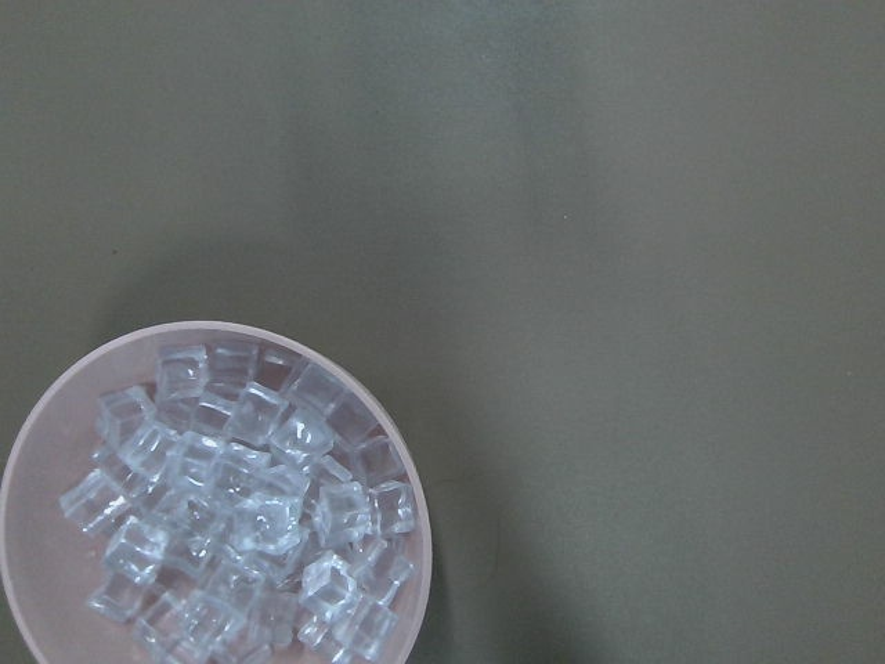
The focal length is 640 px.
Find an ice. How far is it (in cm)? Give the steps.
Location: (136, 547)
Endpoints: (110, 538), (160, 562)
Size in pixels = sqrt((160 - 110)^2 + (562 - 538)^2) = 55 px
Physical size: about 2.8 cm
Depth = focal length * physical size / size in pixels = 640 * 2.8 / 55 = 32.6 cm
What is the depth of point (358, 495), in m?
0.32
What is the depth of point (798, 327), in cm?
34.8
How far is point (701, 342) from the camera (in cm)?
35.3
